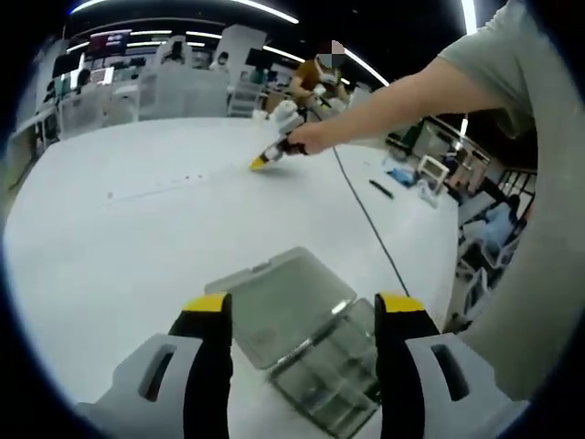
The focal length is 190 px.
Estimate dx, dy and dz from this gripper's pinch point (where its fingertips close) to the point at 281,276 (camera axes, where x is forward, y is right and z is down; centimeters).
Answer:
(14.1, -2.5, 4.0)

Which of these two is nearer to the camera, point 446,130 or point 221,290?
point 221,290

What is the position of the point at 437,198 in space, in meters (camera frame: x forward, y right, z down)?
(1.014, 0.868, -0.093)

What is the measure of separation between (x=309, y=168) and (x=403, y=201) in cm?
40.3

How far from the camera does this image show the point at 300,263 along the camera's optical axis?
288 millimetres

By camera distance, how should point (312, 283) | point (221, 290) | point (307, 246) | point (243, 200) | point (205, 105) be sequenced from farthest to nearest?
point (205, 105) > point (243, 200) > point (307, 246) > point (312, 283) > point (221, 290)

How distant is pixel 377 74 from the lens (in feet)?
11.93

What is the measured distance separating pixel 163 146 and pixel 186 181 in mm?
238

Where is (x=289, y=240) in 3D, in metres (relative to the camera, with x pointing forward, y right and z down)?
(0.347, -0.021, 0.051)

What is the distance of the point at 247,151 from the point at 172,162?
0.25 metres

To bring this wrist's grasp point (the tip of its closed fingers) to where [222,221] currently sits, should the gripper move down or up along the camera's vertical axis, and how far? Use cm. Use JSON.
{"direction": "up", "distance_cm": 3.4}

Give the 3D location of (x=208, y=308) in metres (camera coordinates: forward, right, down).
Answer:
(0.081, -0.046, 0.048)

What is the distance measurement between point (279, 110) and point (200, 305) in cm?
44.7

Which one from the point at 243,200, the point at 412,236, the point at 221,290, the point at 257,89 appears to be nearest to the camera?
the point at 221,290

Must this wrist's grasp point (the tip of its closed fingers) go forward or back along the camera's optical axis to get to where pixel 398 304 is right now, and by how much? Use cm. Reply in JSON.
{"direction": "back", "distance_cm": 3.8}

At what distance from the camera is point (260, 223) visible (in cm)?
35.9

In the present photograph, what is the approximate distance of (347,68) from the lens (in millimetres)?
3653

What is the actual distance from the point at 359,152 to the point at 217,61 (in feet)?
11.15

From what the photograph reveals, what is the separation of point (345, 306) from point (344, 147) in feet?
3.25

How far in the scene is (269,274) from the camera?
0.26 meters

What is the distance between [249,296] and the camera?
22.2cm

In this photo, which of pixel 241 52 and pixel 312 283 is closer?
pixel 312 283

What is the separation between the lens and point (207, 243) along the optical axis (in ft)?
0.92

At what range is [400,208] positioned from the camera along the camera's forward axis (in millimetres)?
632

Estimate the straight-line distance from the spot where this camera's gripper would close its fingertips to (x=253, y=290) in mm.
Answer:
133

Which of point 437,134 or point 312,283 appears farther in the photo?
point 437,134

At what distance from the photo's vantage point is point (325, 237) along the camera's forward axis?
1.263 feet
